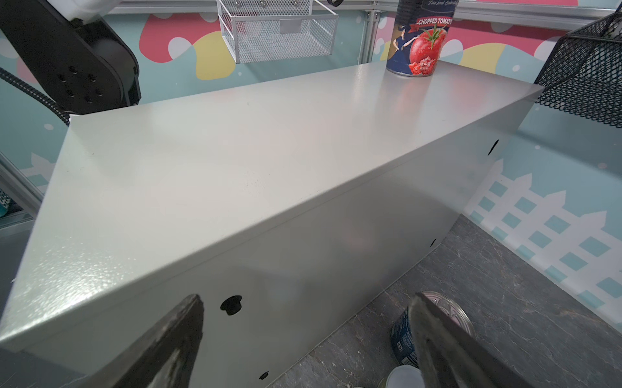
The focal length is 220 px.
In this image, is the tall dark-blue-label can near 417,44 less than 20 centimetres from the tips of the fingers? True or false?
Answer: False.
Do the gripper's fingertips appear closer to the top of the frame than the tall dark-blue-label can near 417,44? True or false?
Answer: False.
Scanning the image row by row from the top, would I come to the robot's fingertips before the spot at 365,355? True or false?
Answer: True.
